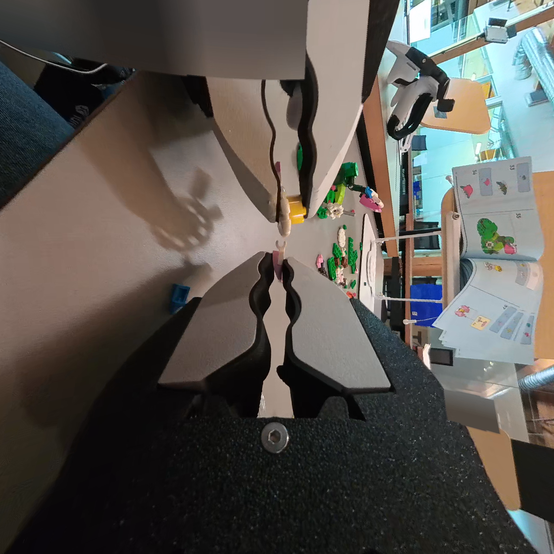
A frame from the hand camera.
Prompt: Quick check: how far is the spot at (331,33) from the spot at (386,109) (centimetres)?
Response: about 54.3 centimetres

Prompt: Can you see whether the spot at (331,33) or the spot at (386,109) is farther from the camera?
Response: the spot at (386,109)

Prompt: For the spot at (497,261) and the spot at (46,366), whose distance to the camera is larger?
Response: the spot at (497,261)

Prompt: How far away from the viewer does the spot at (404,102) sit (centimetres)?
Response: about 50.3 centimetres

